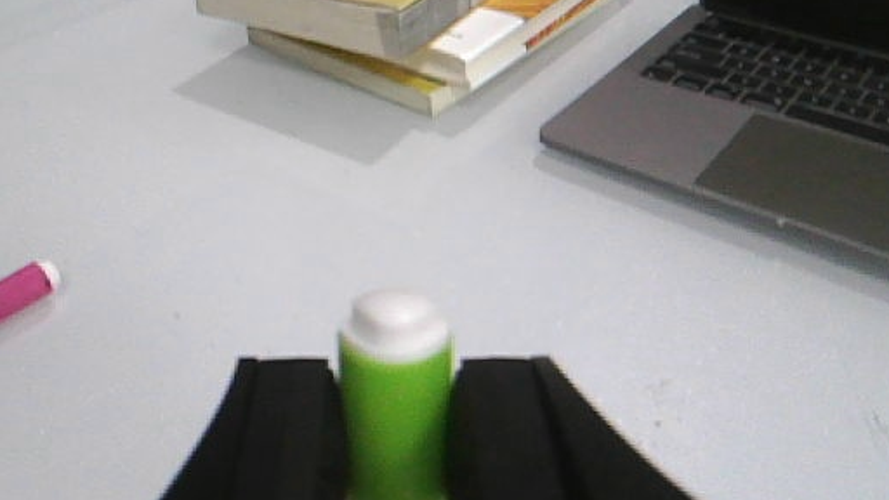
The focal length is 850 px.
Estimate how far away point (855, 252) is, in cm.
37.5
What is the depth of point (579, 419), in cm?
10.2
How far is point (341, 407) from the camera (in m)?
0.116
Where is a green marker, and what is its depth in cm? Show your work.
Location: (395, 341)
Endpoints: (352, 460), (442, 459)
Span in pixels = √((442 - 352)² + (460 - 459)²) = 90 px
Real span ≈ 1.2 cm
Distance from the camera = focal length · real span / span in pixels = 850 · 1.2 / 90 = 11.3 cm
